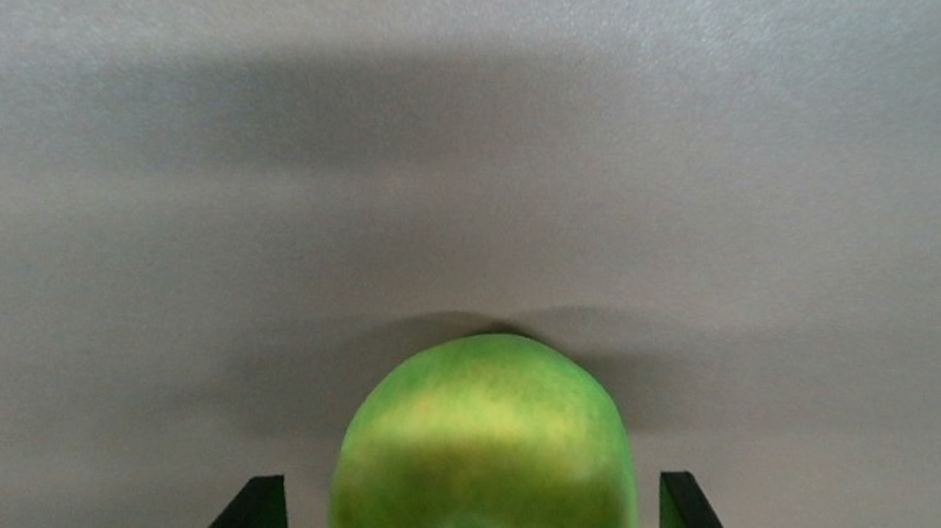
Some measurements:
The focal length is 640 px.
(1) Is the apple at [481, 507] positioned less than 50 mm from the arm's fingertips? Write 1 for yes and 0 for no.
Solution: 1
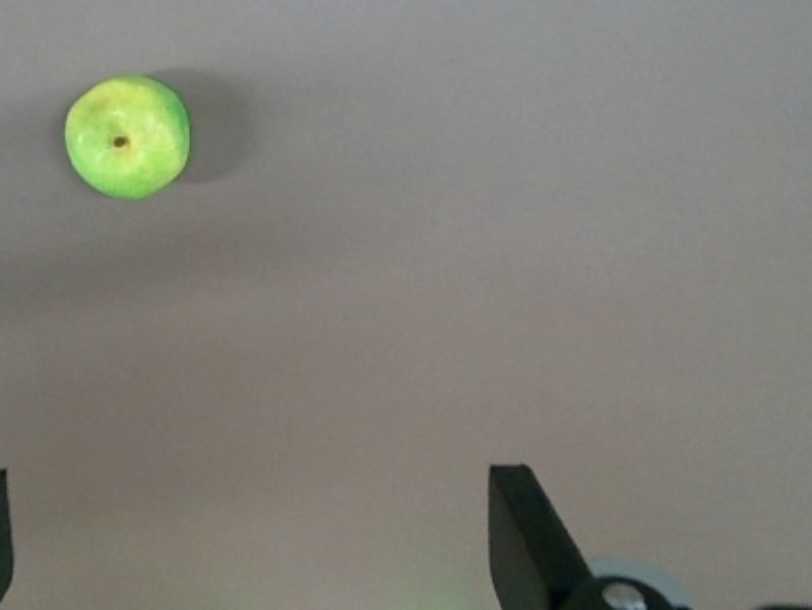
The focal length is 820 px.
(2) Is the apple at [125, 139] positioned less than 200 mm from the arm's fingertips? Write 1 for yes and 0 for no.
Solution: 0
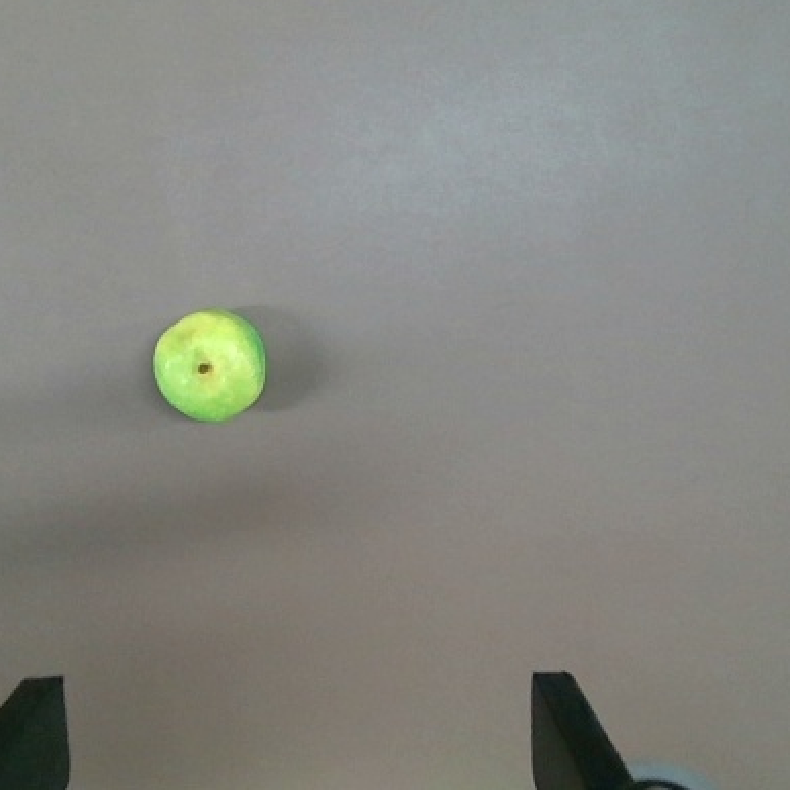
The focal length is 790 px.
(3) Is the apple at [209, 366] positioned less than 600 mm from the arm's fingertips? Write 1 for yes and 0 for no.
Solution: 1
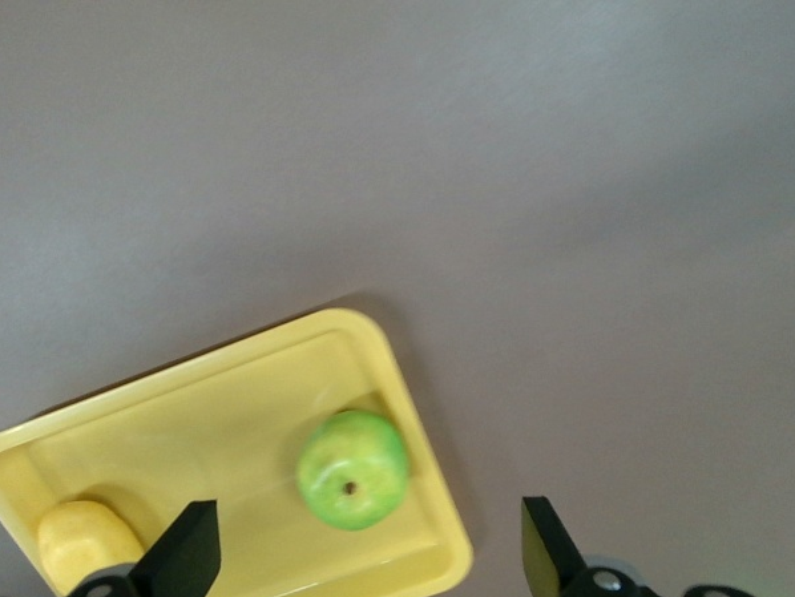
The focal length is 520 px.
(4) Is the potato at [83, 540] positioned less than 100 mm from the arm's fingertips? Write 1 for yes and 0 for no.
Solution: 0
